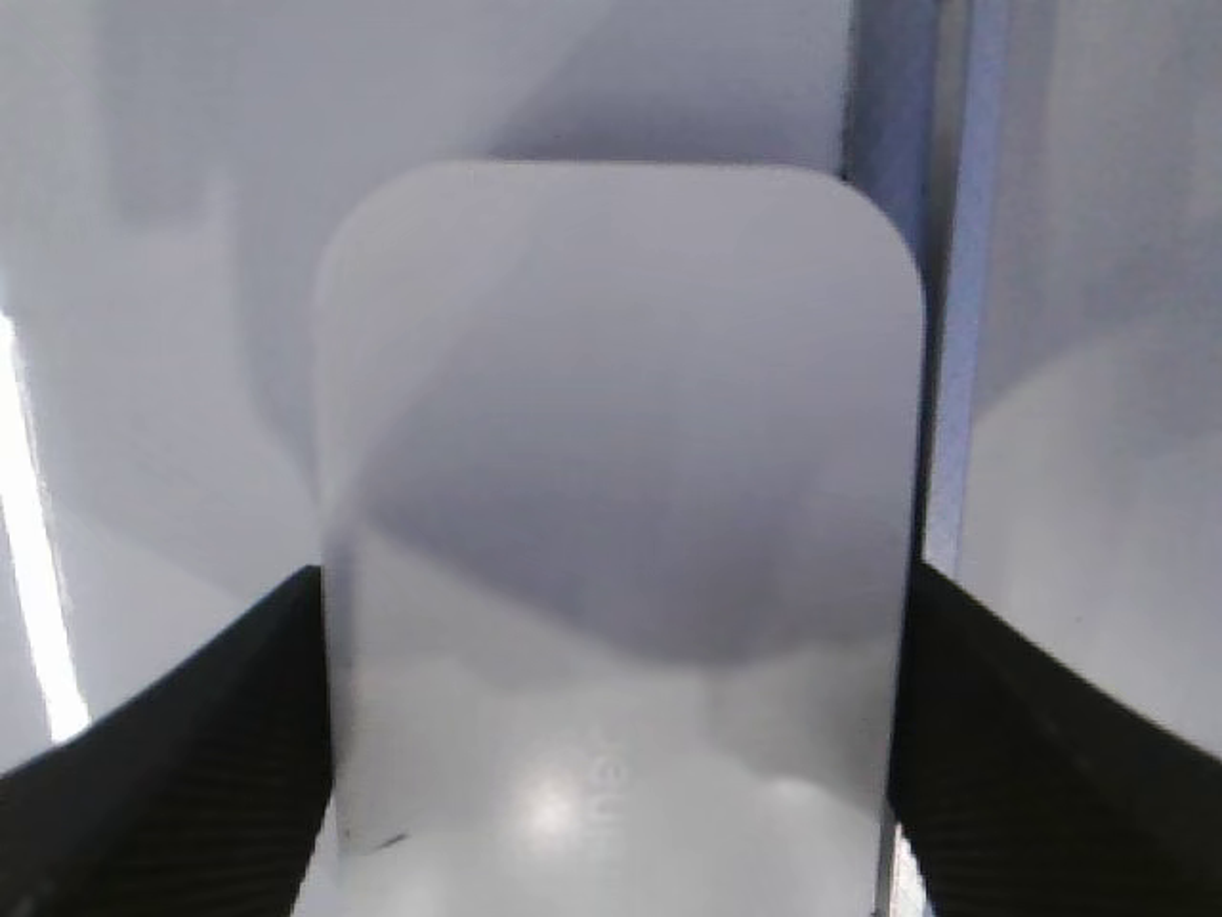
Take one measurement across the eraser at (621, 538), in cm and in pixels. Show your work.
Physical span: about 6.2 cm
Edge pixels: (325, 538), (909, 538)
Apparent span = 909 - 325 = 584 px
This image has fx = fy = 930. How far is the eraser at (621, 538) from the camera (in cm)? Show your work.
Depth = focal length * physical span / apparent span = 930 * 6.2 / 584 = 9.9 cm
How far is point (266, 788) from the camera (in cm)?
9.3
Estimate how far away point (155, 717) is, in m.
0.08
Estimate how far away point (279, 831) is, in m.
0.10
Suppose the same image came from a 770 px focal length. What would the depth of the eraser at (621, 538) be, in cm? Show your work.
Depth = focal length * physical span / apparent span = 770 * 6.2 / 584 = 8.2 cm
